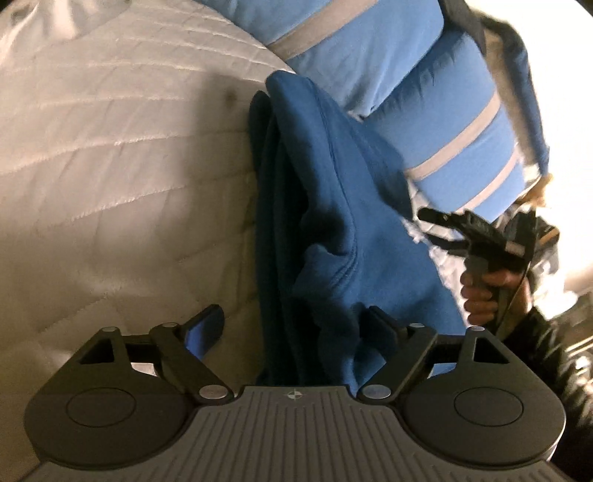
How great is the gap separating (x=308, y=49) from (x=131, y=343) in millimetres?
423

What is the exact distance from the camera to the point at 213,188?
0.181 m

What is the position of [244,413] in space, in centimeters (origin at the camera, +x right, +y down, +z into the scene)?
(-1.1, 3.7, 5.3)

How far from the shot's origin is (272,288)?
16.0 centimetres

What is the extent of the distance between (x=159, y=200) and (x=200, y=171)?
0.042 meters

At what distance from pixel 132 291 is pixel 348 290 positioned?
0.347ft

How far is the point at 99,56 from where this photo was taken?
13.5cm

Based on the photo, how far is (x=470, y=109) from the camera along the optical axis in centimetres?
44.0

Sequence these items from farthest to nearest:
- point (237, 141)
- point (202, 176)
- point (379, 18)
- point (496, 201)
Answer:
point (496, 201) > point (379, 18) > point (237, 141) > point (202, 176)

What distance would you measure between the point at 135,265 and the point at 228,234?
0.219 feet

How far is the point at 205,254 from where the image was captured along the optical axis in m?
0.157

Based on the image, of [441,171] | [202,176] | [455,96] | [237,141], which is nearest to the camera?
[202,176]

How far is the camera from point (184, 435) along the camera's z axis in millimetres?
44

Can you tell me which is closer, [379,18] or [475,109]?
[379,18]

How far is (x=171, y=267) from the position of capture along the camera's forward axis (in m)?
0.138

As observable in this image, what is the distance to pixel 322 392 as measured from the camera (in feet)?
0.198

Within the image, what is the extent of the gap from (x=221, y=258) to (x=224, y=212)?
0.034 metres

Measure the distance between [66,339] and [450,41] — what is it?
654 millimetres

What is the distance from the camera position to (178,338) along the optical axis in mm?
90

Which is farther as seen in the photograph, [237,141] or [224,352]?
[237,141]

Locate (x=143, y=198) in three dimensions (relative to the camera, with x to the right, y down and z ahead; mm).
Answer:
(-85, -28, 139)

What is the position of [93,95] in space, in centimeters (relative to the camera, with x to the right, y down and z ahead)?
(-13.5, -10.2, 12.7)

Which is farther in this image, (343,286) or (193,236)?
(193,236)
